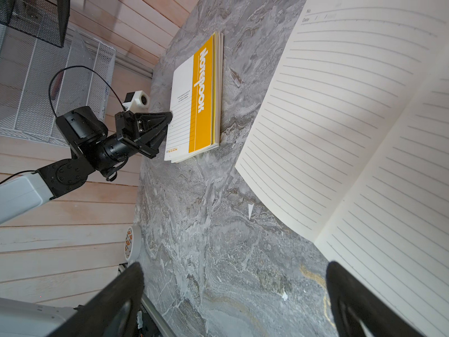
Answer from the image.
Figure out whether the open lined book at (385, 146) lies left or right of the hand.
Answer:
right
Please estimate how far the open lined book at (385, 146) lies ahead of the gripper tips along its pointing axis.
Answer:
8.1 cm
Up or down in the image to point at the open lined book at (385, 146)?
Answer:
up
